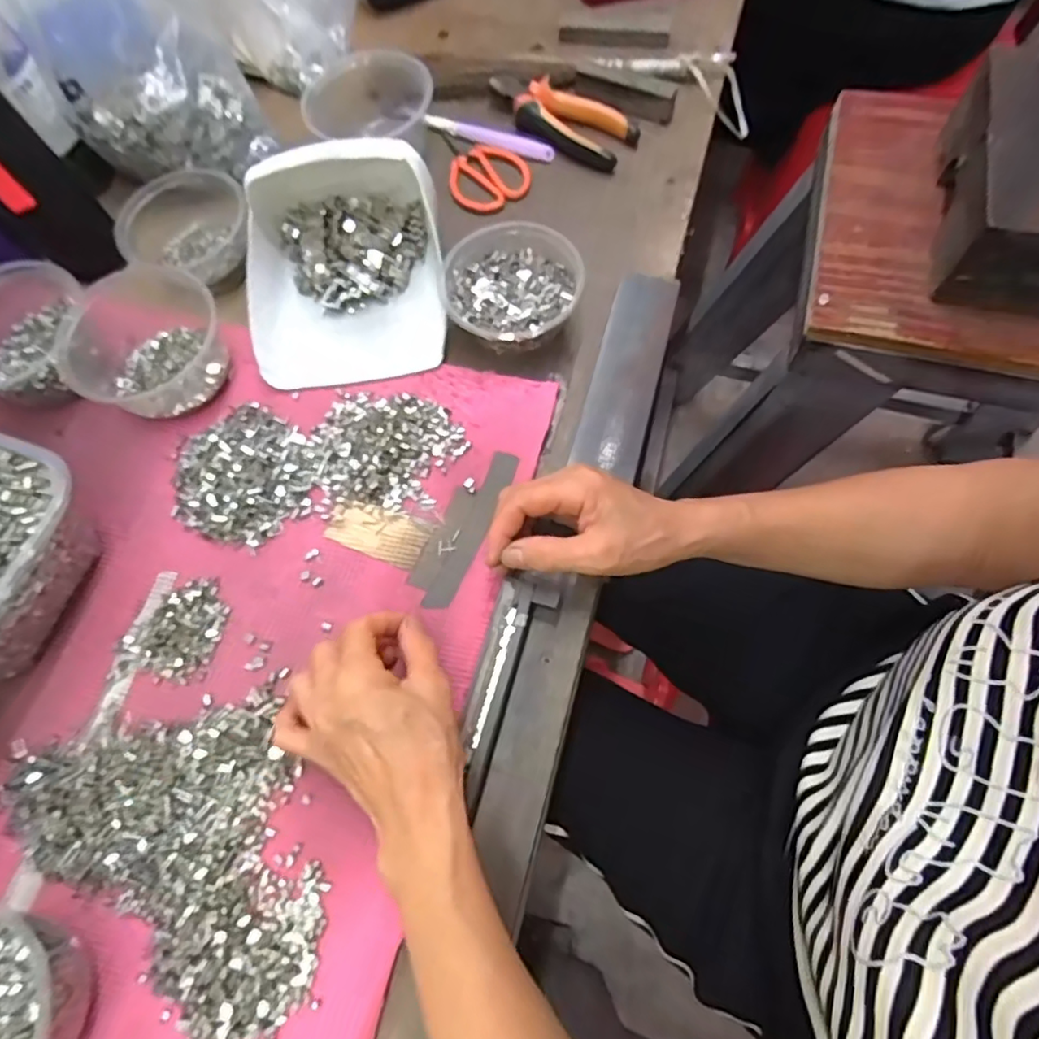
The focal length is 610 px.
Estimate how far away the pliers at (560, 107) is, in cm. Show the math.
Opposite edges: (495, 77), (635, 147)
Physical size parallel to the image plane ≈ 14.5 cm
Size in pixels = √((635 - 495)² + (147 - 77)²) = 157 px
Depth = focal length · physical size / size in pixels = 610 · 14.5 / 157 = 56.3 cm
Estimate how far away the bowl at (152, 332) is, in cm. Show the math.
Opposite edges: (55, 351), (228, 351)
Physical size parallel to the image plane ≈ 13.5 cm
Size in pixels = 228 - 55 = 173 px
Depth = focal length · physical size / size in pixels = 610 · 13.5 / 173 = 47.6 cm
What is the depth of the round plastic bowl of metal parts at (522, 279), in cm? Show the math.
Opposite edges: (444, 285), (584, 285)
Physical size parallel to the image plane ≈ 10.9 cm
Size in pixels = 584 - 444 = 140 px
Depth = focal length · physical size / size in pixels = 610 · 10.9 / 140 = 47.5 cm
